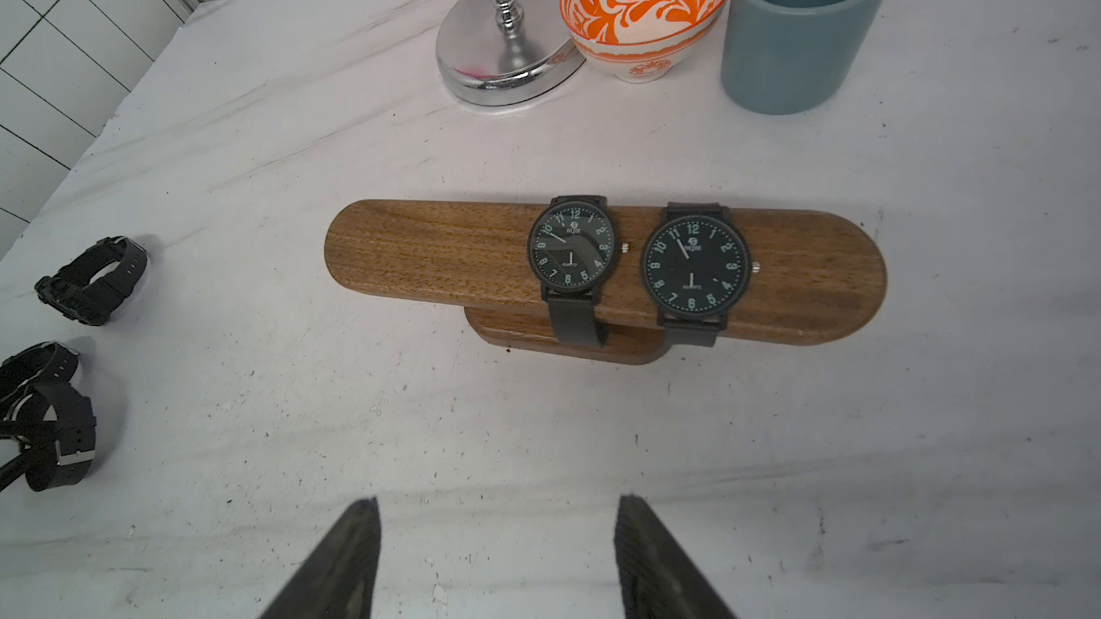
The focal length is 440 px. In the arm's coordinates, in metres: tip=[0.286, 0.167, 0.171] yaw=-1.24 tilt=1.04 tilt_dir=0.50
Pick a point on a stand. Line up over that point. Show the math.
Stand: pixel (448, 253)
Where the gripper would land: (581, 549)
Gap right in the image ≈ -0.045 m
Gap up in the image ≈ 0.118 m
Image right, in the arm's axes = (cos(yaw), sin(yaw)) = (cos(-1.24), sin(-1.24)) = (0.325, -0.946)
Image up, in the arm's axes = (-sin(yaw), cos(yaw)) = (0.946, 0.325)
Move = gap right × image right + gap up × image up = -0.045 × (0.325, -0.946) + 0.118 × (0.946, 0.325) = (0.097, 0.081) m
Target = tip + move = (0.286, 0.167) + (0.097, 0.081) = (0.383, 0.248) m
Length of the move = √(0.097² + 0.081²) = 0.126 m
Lined up before moving (within 0.02 m)? 0.126 ≥ 0.02, so no
